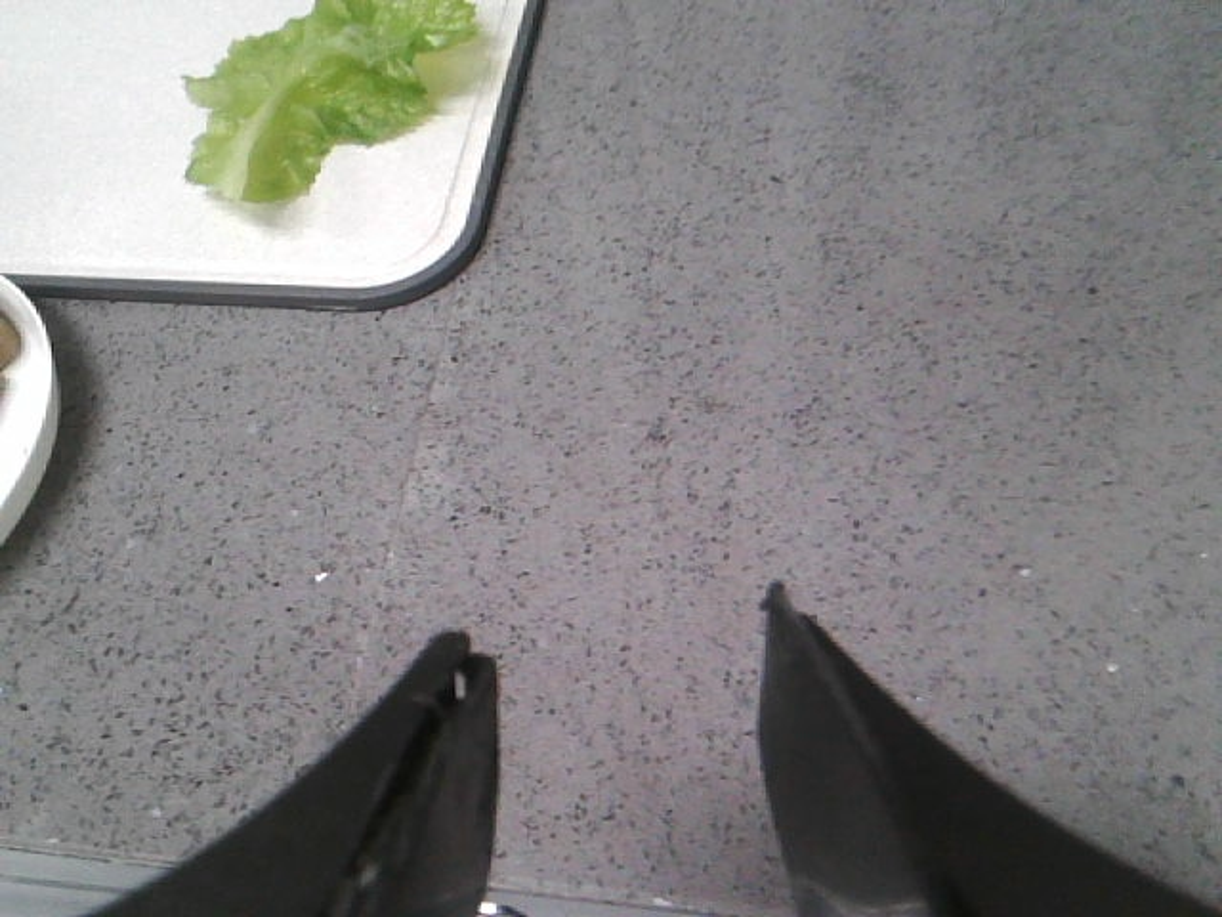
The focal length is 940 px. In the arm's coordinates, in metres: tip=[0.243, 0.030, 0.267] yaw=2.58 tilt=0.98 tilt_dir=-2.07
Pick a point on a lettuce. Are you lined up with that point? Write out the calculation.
Lettuce: at (316, 85)
Where the gripper would land if lowered straight down: (688, 912)
Gap right in the image ≈ -0.141 m
Gap up in the image ≈ 0.321 m
Image right, in the arm's axes = (cos(yaw), sin(yaw)) = (cos(2.58), sin(2.58)) = (-0.846, 0.533)
Image up, in the arm's axes = (-sin(yaw), cos(yaw)) = (-0.533, -0.846)
Move = gap right × image right + gap up × image up = -0.141 × (-0.846, 0.533) + 0.321 × (-0.533, -0.846) = (-0.052, -0.347) m
Goal = tip + move = (0.243, 0.030) + (-0.052, -0.347) = (0.191, -0.317) m
Distance to move = √((-0.052)² + (-0.347)²) = 0.351 m
Lined up (within 0.02 m)? 0.351 ≥ 0.02, so no
